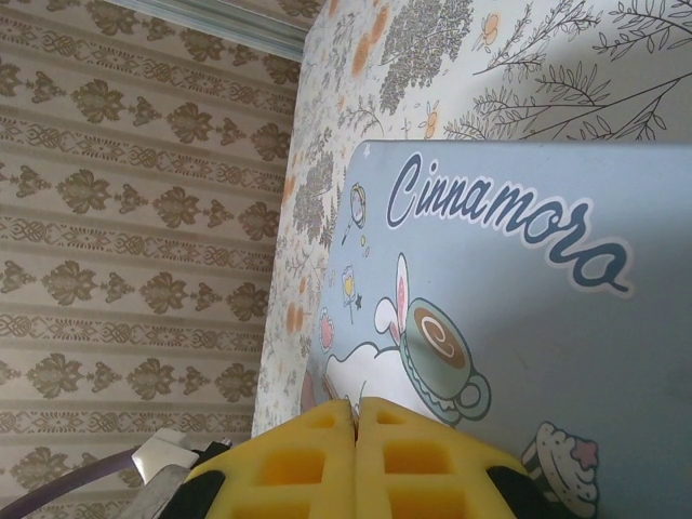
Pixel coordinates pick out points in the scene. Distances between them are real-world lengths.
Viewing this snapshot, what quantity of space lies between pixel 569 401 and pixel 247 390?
73.1 centimetres

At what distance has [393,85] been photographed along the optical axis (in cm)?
33.1

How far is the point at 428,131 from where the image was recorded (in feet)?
0.882

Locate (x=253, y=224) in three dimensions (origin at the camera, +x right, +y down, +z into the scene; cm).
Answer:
(-16.6, -6.1, 73.6)

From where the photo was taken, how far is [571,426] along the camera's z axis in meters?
0.063

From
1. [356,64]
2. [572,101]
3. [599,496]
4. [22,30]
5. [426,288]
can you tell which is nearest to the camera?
[599,496]

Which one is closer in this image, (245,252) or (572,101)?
(572,101)

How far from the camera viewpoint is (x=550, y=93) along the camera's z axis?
177mm

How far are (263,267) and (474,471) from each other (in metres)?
0.701

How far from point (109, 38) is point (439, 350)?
77.1 cm

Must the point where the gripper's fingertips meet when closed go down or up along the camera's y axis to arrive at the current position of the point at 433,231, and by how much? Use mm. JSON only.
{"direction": "up", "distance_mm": 42}

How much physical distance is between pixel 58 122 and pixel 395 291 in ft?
2.333

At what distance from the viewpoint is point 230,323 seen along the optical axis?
0.724 meters

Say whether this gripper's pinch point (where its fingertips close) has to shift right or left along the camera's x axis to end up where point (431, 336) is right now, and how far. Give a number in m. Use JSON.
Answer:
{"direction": "right", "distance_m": 0.018}

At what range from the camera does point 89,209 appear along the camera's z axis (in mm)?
644

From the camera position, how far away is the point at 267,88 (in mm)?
741

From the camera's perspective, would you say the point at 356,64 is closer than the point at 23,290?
Yes

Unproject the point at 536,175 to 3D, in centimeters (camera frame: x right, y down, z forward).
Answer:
(3.5, -1.6, 7.8)

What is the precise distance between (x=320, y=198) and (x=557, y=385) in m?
0.419

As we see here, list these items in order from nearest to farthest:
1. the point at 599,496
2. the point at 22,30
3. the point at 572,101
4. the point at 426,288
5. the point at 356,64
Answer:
the point at 599,496
the point at 426,288
the point at 572,101
the point at 356,64
the point at 22,30

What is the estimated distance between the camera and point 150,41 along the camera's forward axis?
67.1cm

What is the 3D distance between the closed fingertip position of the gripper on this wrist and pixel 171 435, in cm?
10.9

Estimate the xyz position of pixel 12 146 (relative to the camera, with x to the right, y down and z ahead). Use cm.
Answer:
(-49.0, -16.4, 60.7)

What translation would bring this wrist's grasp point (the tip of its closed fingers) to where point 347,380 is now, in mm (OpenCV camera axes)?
(-2, 6, 50)

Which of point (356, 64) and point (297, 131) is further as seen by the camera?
point (297, 131)

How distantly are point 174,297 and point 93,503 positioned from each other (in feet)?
1.106

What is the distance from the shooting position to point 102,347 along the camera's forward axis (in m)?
0.654
